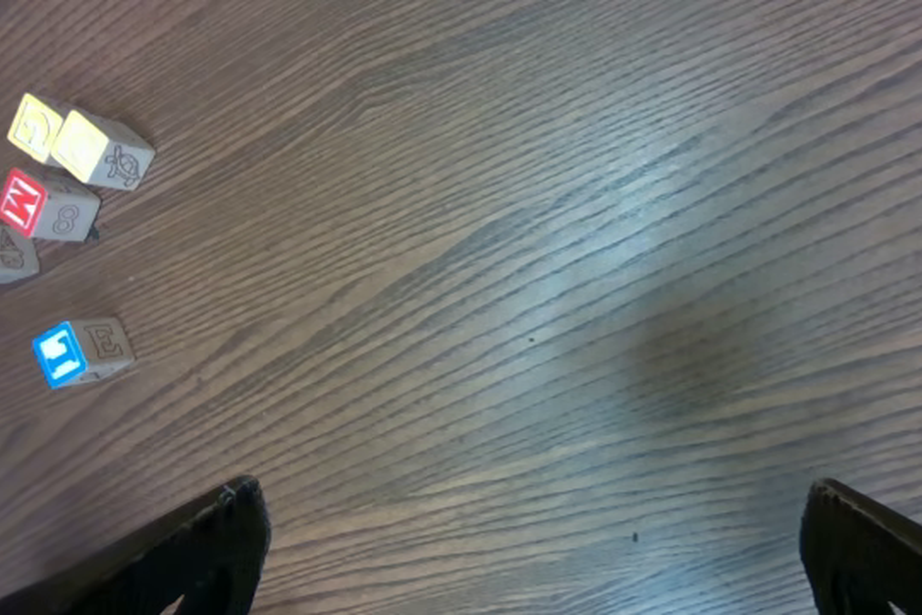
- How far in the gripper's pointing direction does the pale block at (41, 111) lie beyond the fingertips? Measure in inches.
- ~10 in.
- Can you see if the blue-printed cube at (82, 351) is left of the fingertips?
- Yes.
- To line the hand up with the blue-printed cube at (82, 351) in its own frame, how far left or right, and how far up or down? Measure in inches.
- 10 in left and 3 in down.
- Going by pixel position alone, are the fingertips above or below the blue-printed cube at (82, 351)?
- Below.
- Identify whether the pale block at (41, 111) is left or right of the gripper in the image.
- Left.
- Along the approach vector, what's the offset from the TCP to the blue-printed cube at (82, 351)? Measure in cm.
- ~20 cm.
